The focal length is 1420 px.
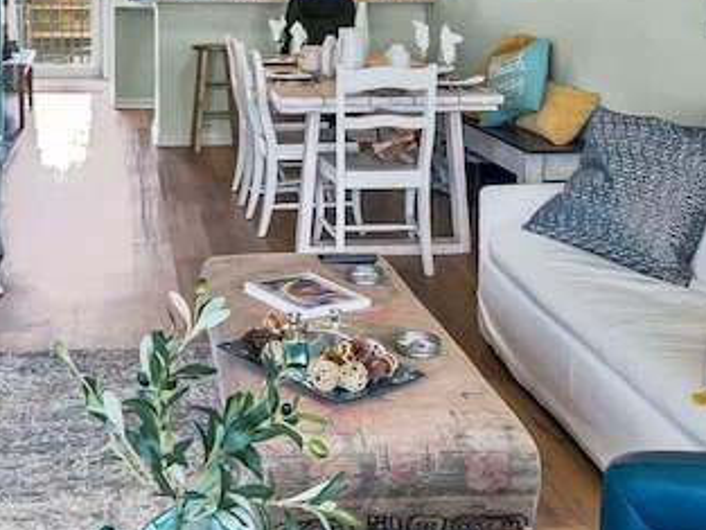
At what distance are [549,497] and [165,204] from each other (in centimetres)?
447

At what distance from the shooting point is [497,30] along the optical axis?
26.4 feet

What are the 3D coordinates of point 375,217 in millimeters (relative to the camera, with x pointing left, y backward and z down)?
(-120, -7531, -252)

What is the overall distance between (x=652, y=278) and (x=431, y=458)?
5.21 ft

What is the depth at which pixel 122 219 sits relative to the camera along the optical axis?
732 centimetres

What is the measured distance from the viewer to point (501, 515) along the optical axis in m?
2.89

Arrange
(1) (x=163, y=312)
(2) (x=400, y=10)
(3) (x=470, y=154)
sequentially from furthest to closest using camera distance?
1. (2) (x=400, y=10)
2. (3) (x=470, y=154)
3. (1) (x=163, y=312)

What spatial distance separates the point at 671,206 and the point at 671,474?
89.0 inches

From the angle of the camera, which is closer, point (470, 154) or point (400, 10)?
point (470, 154)

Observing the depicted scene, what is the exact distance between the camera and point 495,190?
4849 mm

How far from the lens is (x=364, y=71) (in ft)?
19.8

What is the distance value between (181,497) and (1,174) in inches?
281

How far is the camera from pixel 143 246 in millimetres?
6632

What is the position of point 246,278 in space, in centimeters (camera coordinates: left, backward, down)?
(30, -409, 4)

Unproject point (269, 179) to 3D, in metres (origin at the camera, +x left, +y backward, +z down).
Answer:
(0.41, -6.95, -0.42)

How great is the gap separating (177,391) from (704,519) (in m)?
0.80

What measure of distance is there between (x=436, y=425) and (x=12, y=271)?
3.62 metres

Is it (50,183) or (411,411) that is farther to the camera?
(50,183)

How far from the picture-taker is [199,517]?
5.88 ft

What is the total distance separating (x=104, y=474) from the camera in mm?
3711

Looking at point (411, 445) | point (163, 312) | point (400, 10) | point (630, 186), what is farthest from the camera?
point (400, 10)

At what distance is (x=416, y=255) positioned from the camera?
6.51 metres

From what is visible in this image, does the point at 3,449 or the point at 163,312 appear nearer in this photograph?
the point at 3,449
